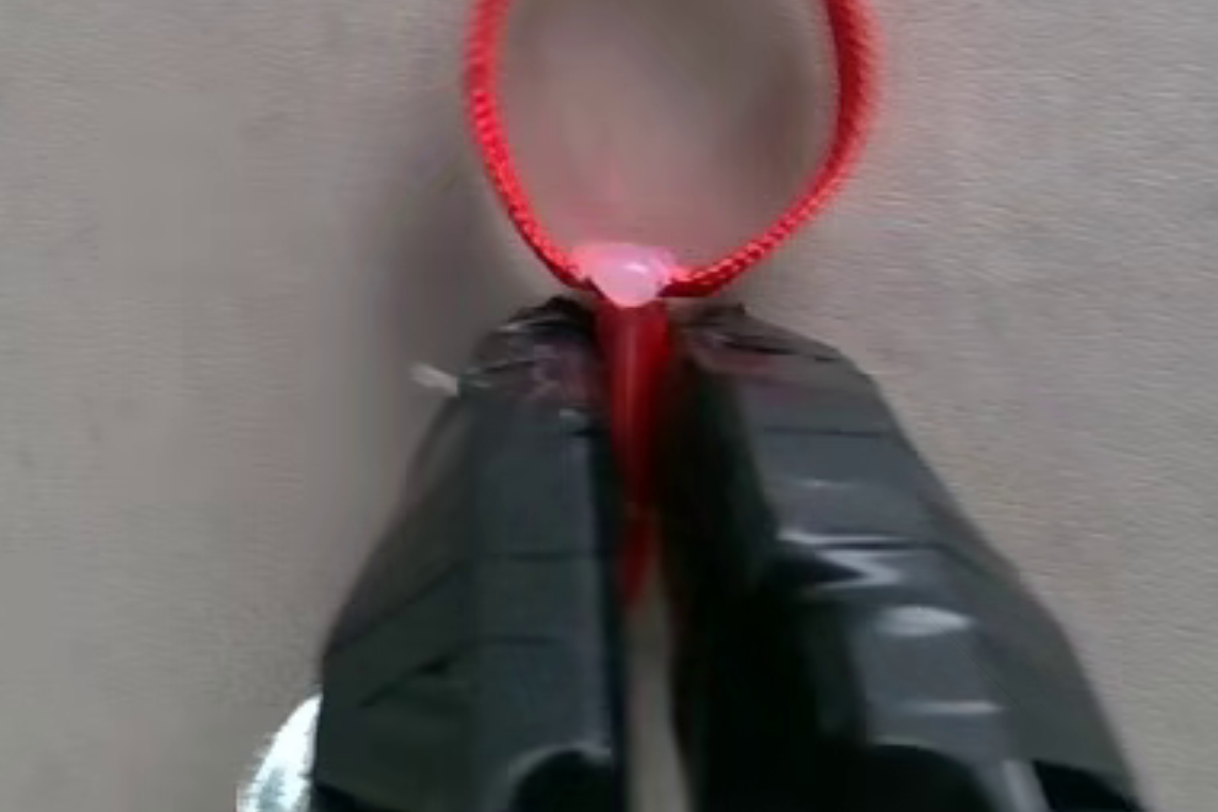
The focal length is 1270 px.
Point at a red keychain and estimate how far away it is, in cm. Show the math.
Location: (631, 276)
Opposite edges: (503, 203), (873, 80)
Size in the image = √((873 - 503)² + (203 - 80)²) = 390 px
Actual size ≈ 3.1 cm
Depth = focal length × actual size / size in the image = 1270 × 3.1 / 390 = 10.1 cm
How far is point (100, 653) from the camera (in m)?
0.113
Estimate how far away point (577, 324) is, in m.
0.094
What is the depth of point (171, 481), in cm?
11.3
